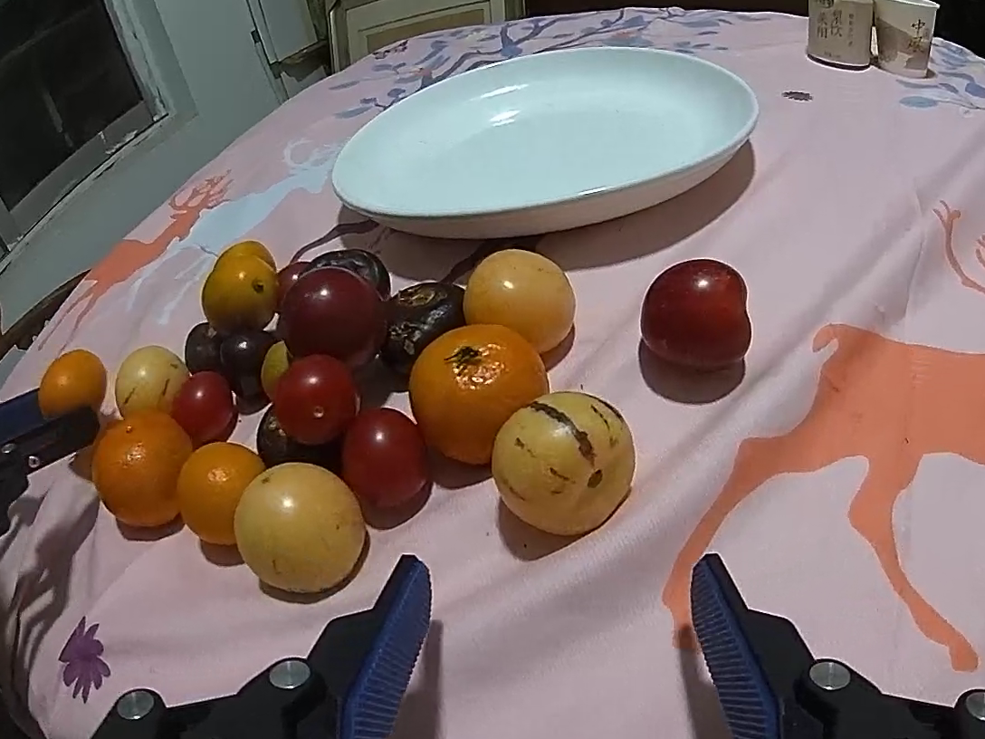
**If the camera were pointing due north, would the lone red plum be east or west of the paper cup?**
west

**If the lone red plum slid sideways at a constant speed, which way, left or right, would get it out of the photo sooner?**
right

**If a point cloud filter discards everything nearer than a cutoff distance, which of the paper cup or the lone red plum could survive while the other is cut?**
the paper cup

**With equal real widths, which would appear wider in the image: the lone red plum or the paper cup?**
the lone red plum

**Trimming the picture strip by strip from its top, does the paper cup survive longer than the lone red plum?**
no

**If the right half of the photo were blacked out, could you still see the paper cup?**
no

